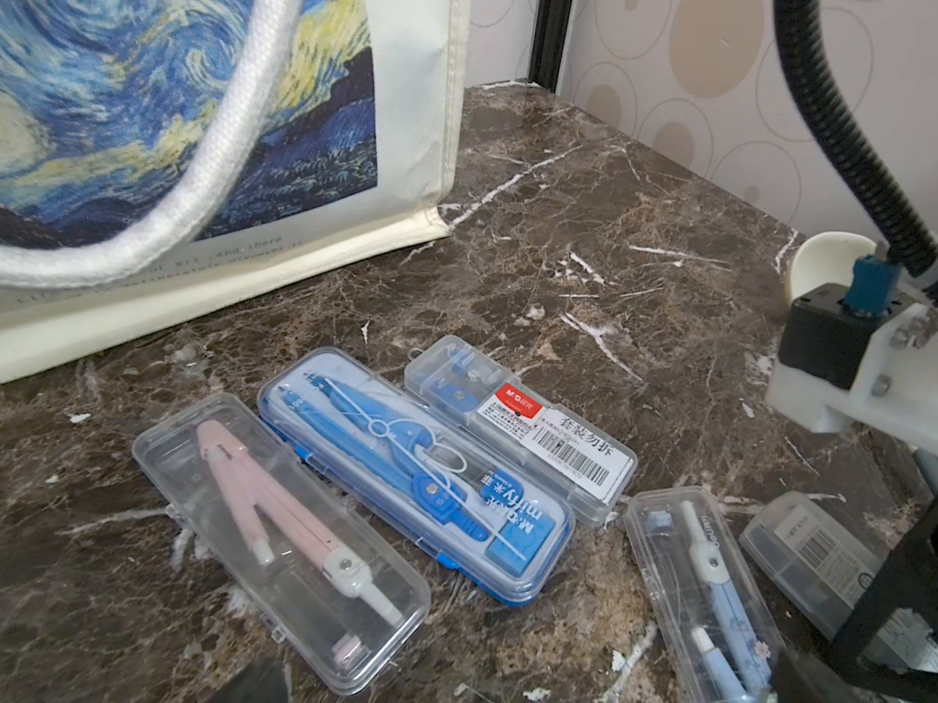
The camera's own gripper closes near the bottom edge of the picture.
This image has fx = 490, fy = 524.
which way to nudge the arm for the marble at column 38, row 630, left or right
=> left
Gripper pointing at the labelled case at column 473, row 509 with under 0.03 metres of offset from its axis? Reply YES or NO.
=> NO
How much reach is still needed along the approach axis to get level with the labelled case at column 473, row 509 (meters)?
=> 0.106 metres
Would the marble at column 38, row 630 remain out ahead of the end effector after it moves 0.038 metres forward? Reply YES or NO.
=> YES
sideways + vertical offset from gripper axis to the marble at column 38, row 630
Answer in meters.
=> 0.172 metres left / 0.054 metres down
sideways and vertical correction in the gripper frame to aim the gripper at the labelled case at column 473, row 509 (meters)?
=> 0.024 metres left / 0.043 metres down
